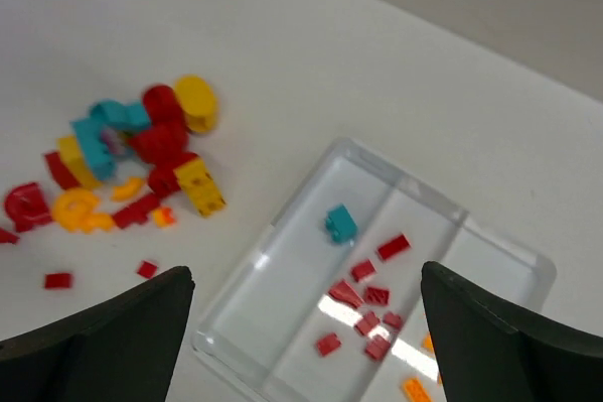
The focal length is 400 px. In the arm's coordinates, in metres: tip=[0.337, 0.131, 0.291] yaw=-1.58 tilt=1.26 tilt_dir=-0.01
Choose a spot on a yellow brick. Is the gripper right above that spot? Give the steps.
Yellow brick: pixel (72, 158)
Where the gripper would land: (312, 342)
Error right in the image: about -0.247 m
Error up in the image: about 0.176 m
Image right, in the arm's axes = (cos(yaw), sin(yaw)) = (cos(-1.58), sin(-1.58)) = (-0.009, -1.000)
Image up, in the arm's axes = (-sin(yaw), cos(yaw)) = (1.000, -0.009)
Move = error right * image right + error up * image up = -0.247 * (-0.009, -1.000) + 0.176 * (1.000, -0.009) = (0.178, 0.245) m
Goal = tip + move = (0.337, 0.131) + (0.178, 0.245) = (0.515, 0.376) m
Distance to move = sqrt(0.178^2 + 0.245^2) = 0.303 m
Lined up (within 0.02 m)? 0.303 >= 0.02, so no
